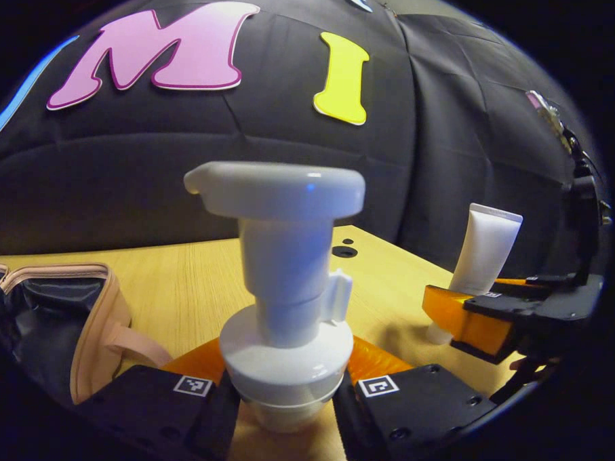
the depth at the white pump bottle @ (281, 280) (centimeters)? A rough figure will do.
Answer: 6 cm
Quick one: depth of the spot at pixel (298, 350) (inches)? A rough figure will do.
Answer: 3 in
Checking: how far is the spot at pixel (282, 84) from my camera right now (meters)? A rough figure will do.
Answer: 0.30 m
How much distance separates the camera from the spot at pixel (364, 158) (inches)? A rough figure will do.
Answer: 19 in
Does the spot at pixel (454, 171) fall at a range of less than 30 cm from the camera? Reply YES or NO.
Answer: NO
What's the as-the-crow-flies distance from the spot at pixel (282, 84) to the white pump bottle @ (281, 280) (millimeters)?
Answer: 395 mm
